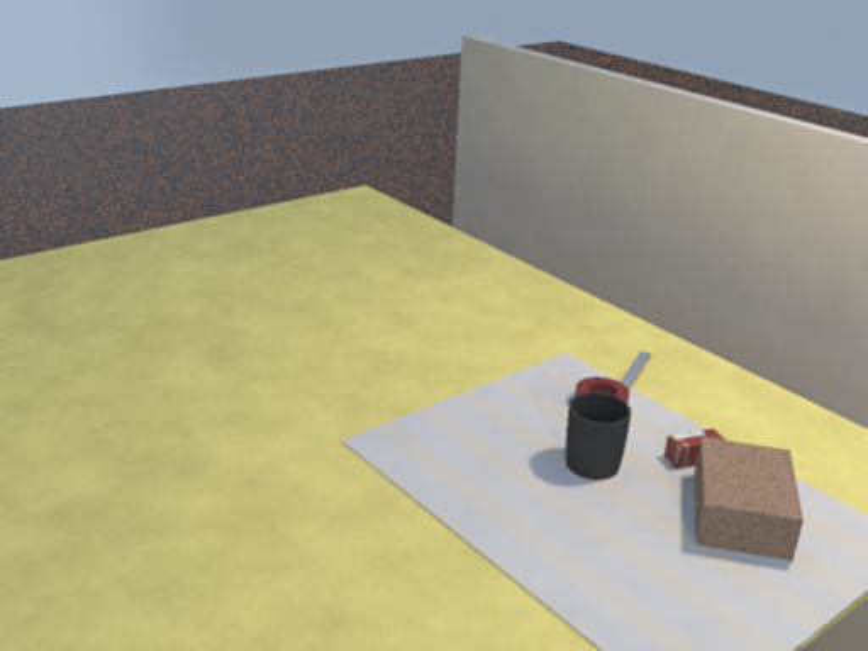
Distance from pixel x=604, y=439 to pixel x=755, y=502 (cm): 14.6
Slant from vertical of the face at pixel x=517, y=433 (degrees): 90
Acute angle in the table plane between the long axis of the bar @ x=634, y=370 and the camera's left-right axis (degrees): 63
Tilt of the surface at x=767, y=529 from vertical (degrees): 0
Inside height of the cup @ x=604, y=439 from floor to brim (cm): 6.2
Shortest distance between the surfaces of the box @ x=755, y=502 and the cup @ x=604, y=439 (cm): 6.8
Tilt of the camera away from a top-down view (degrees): 63
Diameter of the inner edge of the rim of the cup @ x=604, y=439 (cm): 5.4
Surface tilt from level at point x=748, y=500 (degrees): 1
